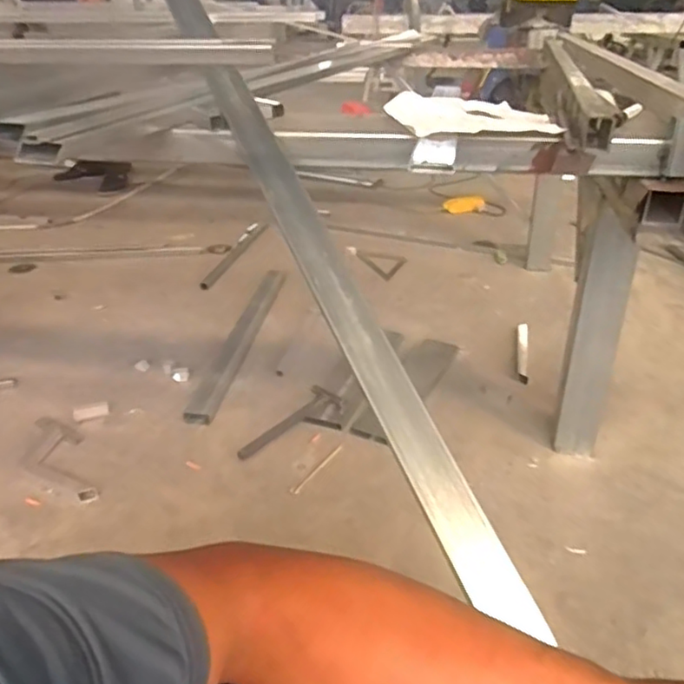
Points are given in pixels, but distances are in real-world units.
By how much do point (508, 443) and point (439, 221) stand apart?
1620 millimetres

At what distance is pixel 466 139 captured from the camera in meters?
0.791

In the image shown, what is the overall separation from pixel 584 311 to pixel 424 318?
0.742 m

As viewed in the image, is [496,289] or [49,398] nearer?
[49,398]

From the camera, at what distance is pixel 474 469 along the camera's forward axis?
1.259 metres

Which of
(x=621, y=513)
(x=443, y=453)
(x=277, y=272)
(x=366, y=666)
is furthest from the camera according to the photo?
(x=277, y=272)

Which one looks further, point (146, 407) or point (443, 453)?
point (146, 407)

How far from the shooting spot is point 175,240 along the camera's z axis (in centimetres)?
271.0

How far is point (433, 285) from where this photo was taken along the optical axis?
214.4 cm

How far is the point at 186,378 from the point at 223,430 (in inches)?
10.05

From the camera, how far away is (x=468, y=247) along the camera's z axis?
8.277 feet

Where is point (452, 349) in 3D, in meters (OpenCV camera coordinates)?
(0.306, 0.020, 1.704)

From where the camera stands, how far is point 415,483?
0.587m

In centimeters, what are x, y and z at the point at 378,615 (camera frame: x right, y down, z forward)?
(2.0, 15.0, 33.6)

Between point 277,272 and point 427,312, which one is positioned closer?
point 427,312

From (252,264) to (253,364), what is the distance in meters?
0.718

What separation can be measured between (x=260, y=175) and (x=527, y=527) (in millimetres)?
784

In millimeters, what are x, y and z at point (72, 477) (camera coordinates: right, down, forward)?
(-548, 276, 1252)

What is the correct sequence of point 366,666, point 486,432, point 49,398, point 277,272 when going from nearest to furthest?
point 366,666, point 486,432, point 49,398, point 277,272

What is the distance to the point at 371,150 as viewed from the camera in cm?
88.3

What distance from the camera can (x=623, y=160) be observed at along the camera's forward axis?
0.816m

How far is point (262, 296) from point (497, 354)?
2.542ft

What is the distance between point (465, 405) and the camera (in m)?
1.441
